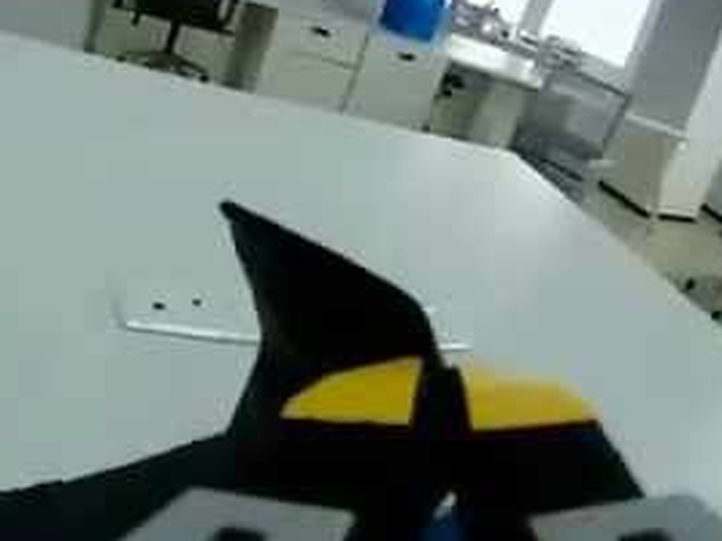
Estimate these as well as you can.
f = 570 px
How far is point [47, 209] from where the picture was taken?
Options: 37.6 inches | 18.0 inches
18.0 inches
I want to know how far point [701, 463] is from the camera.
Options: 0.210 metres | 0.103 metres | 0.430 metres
0.430 metres
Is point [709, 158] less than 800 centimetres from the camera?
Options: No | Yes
Yes
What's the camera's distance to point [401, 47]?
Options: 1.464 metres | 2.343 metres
2.343 metres
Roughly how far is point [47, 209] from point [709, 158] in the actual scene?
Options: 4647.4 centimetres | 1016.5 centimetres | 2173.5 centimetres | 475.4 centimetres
475.4 centimetres
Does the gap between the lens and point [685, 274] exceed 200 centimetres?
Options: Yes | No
Yes
